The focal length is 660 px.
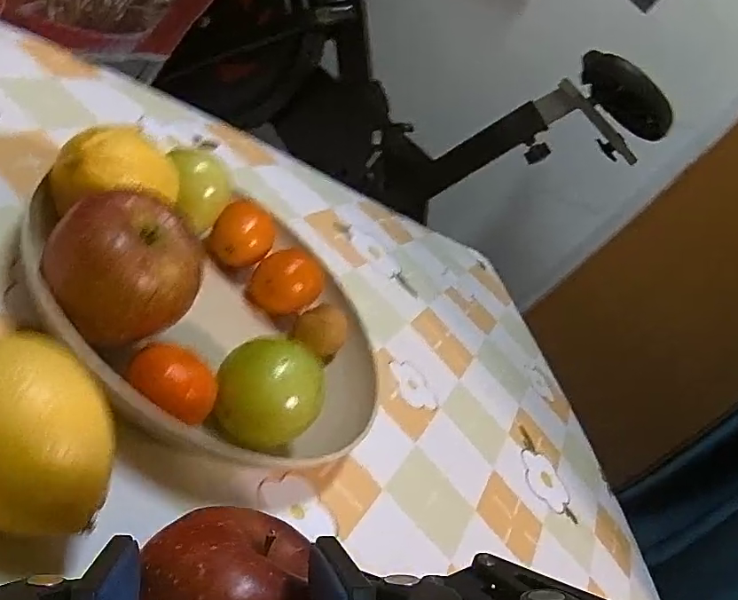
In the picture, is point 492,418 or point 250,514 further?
point 492,418

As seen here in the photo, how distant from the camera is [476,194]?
1.580m

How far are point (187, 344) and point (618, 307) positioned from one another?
0.791 meters

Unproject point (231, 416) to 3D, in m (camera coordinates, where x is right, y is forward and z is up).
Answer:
(-0.055, 0.259, -0.047)

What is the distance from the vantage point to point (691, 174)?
2.841 ft

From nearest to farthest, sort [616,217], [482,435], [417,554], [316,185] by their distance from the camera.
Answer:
[417,554]
[482,435]
[316,185]
[616,217]

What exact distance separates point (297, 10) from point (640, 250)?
834 mm

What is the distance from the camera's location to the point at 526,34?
4.709 feet

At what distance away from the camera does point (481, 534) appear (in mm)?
372

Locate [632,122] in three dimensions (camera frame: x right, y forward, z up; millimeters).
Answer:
(502, 1143, 337)

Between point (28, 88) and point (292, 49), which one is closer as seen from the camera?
point (28, 88)

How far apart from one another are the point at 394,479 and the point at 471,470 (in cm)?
8.5

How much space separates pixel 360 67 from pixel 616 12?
2.043ft

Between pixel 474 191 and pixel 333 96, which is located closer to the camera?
pixel 333 96

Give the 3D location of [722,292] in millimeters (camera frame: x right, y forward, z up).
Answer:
(522, 874, 29)

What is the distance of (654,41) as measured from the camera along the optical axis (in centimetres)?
133.6

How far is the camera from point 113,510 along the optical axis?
0.702 feet

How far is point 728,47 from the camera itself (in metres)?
1.272

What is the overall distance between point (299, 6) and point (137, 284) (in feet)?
4.036

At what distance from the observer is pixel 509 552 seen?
1.250 feet

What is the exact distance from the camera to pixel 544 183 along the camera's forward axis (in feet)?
4.967

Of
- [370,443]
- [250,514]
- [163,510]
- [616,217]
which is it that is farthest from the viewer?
[616,217]

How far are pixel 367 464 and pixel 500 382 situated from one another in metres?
0.229
